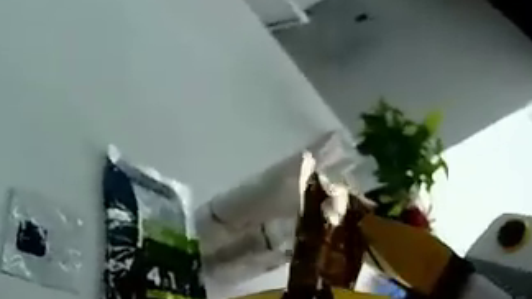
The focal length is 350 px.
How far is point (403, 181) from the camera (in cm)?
103.2
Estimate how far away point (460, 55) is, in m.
2.633
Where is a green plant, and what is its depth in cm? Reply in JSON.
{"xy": [403, 147], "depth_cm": 107.2}
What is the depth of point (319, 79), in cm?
310.7
